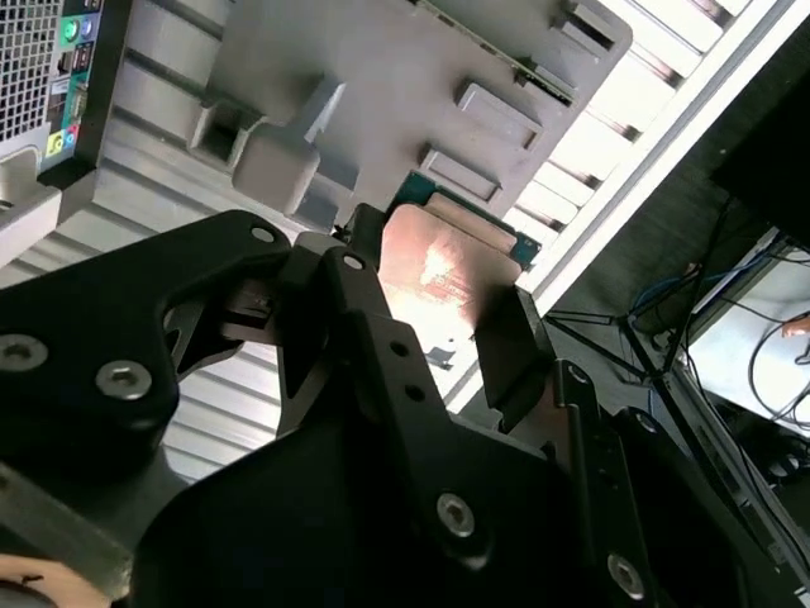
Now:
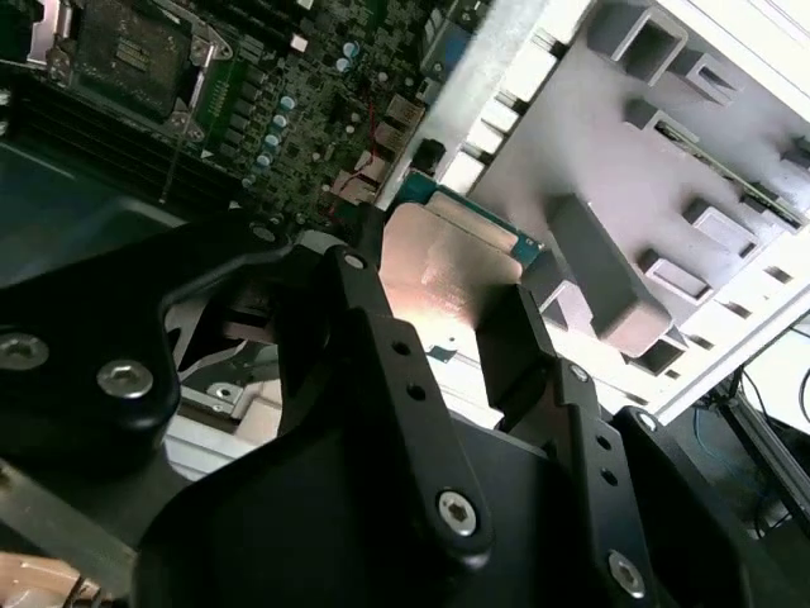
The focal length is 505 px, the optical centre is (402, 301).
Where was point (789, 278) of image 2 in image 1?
[599, 182]
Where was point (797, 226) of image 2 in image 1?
[567, 103]
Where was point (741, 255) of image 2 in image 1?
[525, 147]
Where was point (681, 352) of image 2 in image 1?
hidden
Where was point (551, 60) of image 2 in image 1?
out of view
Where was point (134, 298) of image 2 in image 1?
on the gripper
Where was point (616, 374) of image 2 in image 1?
hidden
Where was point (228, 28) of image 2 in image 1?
out of view
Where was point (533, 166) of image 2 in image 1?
[271, 40]
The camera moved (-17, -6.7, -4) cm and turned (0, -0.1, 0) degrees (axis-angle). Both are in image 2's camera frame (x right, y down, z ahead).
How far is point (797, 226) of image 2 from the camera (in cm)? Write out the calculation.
In image 1: (567, 103)
Lens distortion: small
With the camera's turn undone = (567, 103) rotated by (0, 0.1, 0) degrees = (568, 103)
Shift in x = 568 - 797 = -229 px
Pixels from centre = 568 - 402 = 166 px
Depth = (focal length * move right - pixels from centre * move ahead) / shift = (505 * (-17) - 166 * (-4)) / (-229) = (-8585 - (-664)) / (-229) = -7921 / (-229) = 34.6 cm
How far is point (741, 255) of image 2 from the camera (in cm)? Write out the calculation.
In image 1: (525, 147)
Lens distortion: small
With the camera's turn undone = (525, 147) rotated by (0, 0.1, 0) degrees = (526, 147)
Shift in x = 526 - 741 = -215 px
Pixels from centre = 526 - 402 = 124 px
Depth = (focal length * move right - pixels from centre * move ahead) / shift = (505 * (-17) - 124 * (-4)) / (-215) = (-8585 - (-496)) / (-215) = -8089 / (-215) = 37.6 cm
